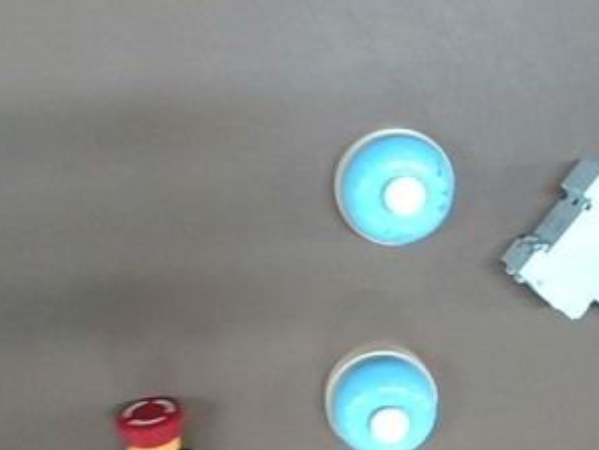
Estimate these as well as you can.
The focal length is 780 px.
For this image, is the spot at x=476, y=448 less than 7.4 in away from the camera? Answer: nope
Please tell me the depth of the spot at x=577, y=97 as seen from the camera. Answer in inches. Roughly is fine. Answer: 17 in
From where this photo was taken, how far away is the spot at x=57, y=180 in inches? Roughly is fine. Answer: 17 in
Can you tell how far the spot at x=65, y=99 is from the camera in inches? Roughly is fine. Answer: 17 in
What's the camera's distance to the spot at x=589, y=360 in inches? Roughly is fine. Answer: 18 in
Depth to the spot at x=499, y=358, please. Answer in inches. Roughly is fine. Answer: 18 in
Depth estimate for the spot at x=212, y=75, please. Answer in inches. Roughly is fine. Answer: 17 in
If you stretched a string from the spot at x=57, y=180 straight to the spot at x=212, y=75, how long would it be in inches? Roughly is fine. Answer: 4 in
